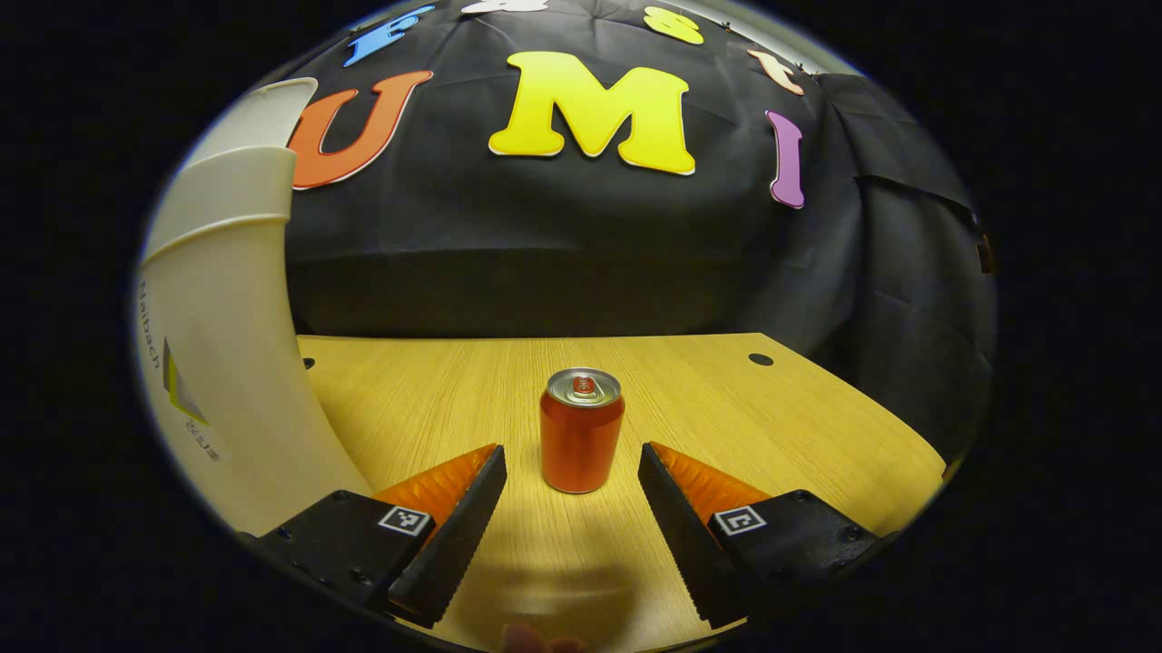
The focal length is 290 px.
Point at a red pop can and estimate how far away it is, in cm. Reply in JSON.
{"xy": [583, 404], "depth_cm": 17.7}
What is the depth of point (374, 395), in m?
0.310
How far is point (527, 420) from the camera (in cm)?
31.0
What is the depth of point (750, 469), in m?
0.232
